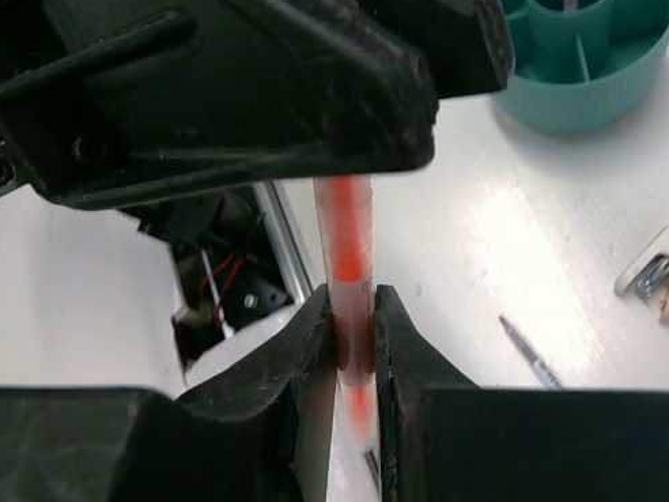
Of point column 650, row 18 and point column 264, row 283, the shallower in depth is point column 650, row 18.
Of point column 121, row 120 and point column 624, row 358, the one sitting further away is point column 624, row 358.
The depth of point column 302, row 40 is 64 millimetres.
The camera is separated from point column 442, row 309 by 448 millimetres.
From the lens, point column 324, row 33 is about 62 millimetres away.
